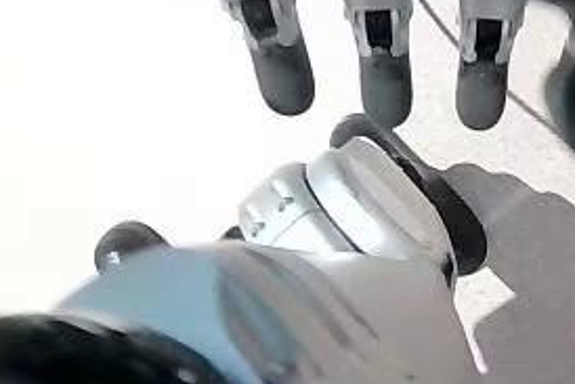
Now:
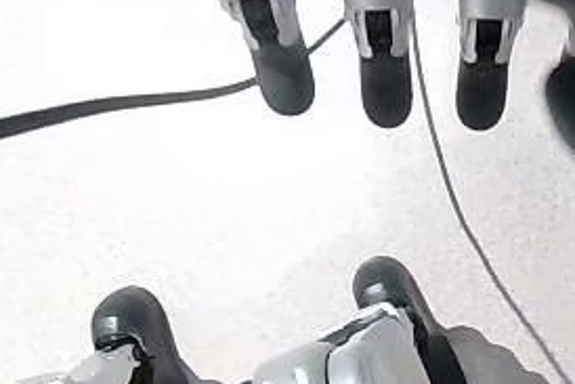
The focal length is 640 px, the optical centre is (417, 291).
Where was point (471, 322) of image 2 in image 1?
[466, 158]
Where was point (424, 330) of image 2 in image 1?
[417, 172]
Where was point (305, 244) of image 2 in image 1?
[278, 131]
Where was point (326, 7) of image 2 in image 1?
out of view
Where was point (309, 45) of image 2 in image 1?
out of view
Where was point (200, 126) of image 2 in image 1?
[134, 43]
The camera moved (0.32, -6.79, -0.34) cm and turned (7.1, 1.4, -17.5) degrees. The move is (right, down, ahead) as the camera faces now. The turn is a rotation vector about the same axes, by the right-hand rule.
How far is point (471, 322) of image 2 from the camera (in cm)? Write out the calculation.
In image 1: (466, 158)
Lens distortion: small
Corrected for the turn = (466, 158) rotated by (-7.1, -1.4, 17.5) degrees = (475, 256)
Parallax in y = 256 - 322 = -66 px
Pixels from centre = 256 - 291 = -35 px
Depth = (focal length · move down - pixels from centre · move ahead) / parallax = (640 · (-6.79) - (-35) · (-0.34)) / (-66) = (-4345.6 - 11.9) / (-66) = -4357.5 / (-66) = 66.0 cm
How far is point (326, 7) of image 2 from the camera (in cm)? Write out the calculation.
In image 1: out of view, so can't triangulate
Depth ≈ 64.6 cm
